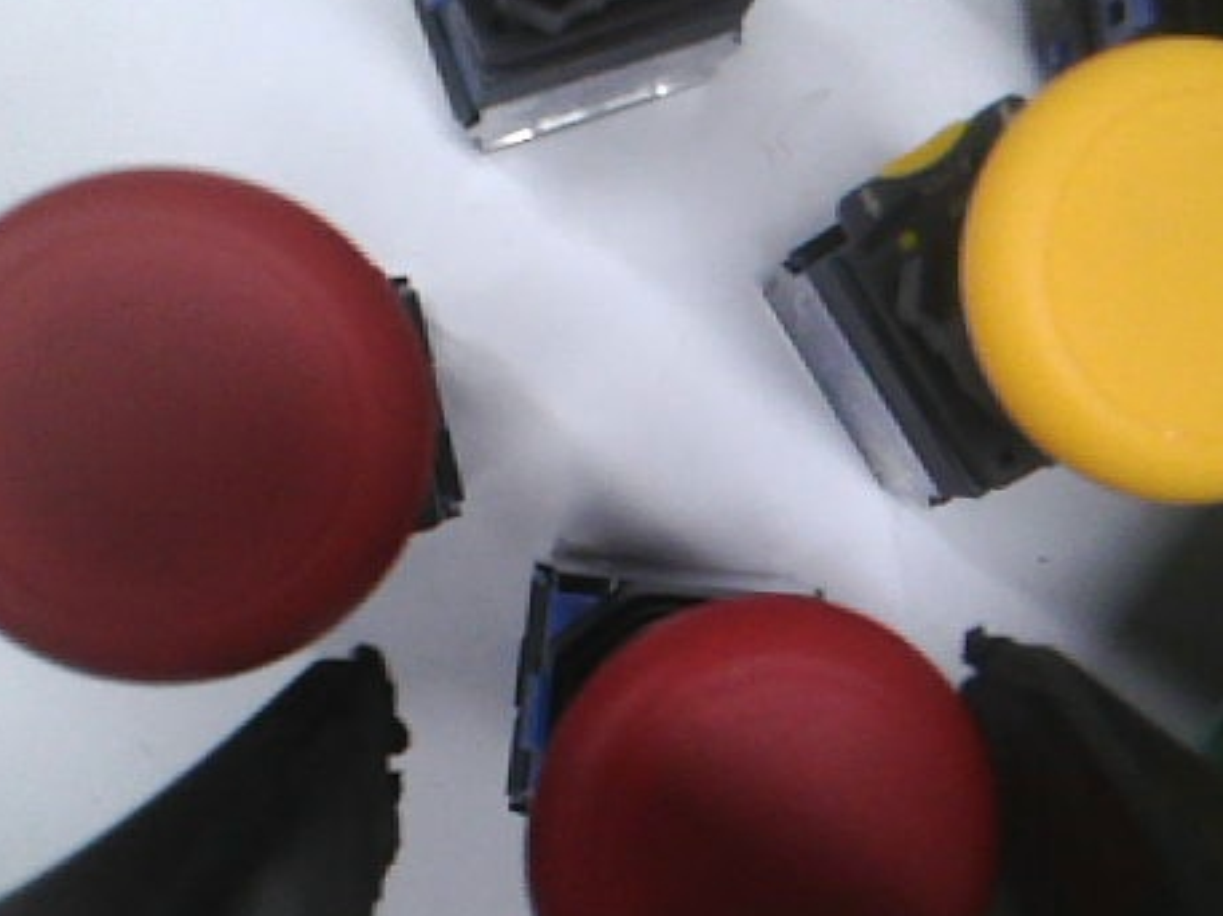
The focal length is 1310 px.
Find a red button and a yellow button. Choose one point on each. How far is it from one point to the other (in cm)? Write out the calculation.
Red button: pixel (167, 421), depth ≈ 9.5 cm
Yellow button: pixel (1189, 242), depth ≈ 10.7 cm
Gap in the image plane ≈ 8.0 cm
Depth gap = 10.7 - 9.5 = 1.2 cm
Straight-line distance = sqrt(gap in the image plane^2 + depth gap^2) = sqrt(8.0^2 + 1.2^2) = 8.1 cm
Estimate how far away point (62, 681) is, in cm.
16.6
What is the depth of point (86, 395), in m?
0.095
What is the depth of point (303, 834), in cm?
9.6
